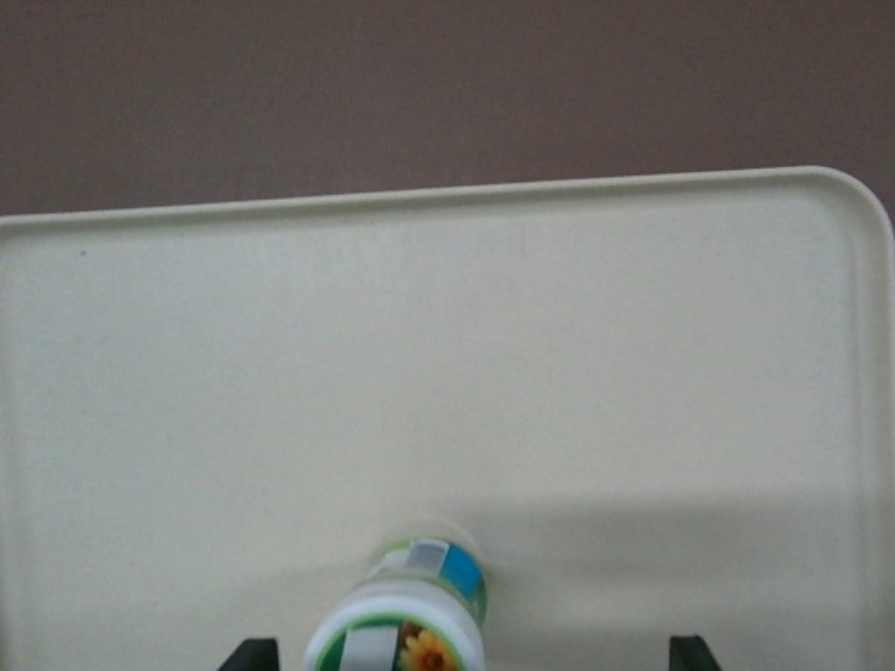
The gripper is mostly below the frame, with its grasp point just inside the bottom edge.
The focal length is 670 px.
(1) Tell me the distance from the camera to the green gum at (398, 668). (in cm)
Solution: I'd estimate 18.7 centimeters.
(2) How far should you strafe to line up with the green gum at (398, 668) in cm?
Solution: That's 2.5 centimeters left.
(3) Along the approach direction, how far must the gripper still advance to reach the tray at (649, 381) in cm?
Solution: Something like 13.0 centimeters.
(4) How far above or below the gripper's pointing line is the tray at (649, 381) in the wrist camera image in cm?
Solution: You need 5.1 centimeters up.
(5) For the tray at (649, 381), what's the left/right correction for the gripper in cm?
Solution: Something like 6.3 centimeters right.
